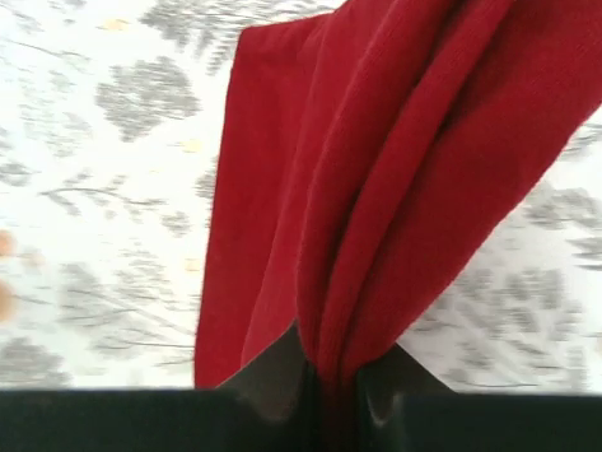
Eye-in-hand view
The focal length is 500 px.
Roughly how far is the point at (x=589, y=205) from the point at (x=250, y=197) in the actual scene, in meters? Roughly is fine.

0.18

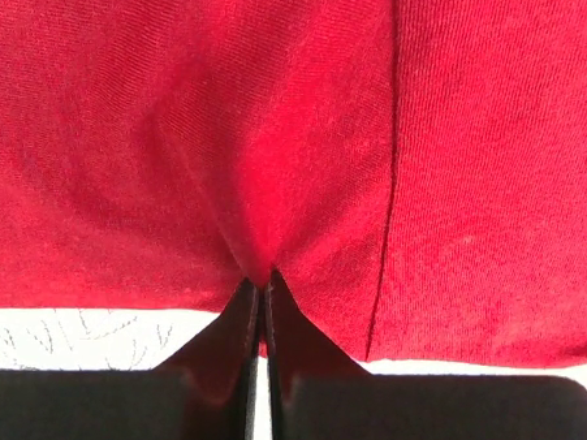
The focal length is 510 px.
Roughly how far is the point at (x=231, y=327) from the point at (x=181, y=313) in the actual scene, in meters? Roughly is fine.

0.07

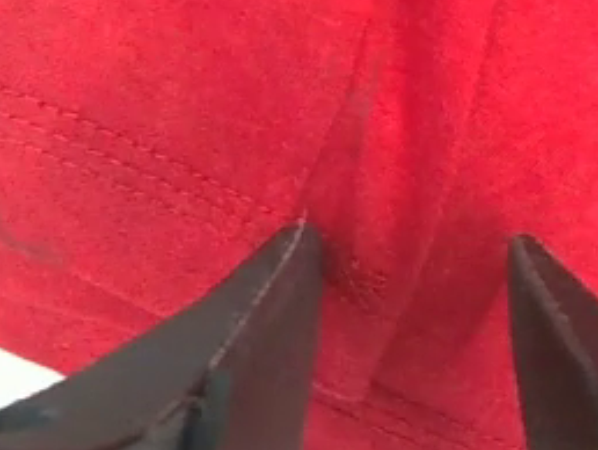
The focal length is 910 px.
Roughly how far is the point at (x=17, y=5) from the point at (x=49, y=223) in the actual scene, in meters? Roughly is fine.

0.04

